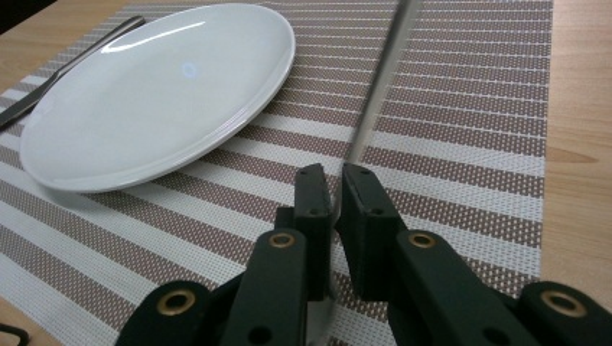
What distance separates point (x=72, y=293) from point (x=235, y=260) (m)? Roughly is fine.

~0.08 metres

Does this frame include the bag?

no

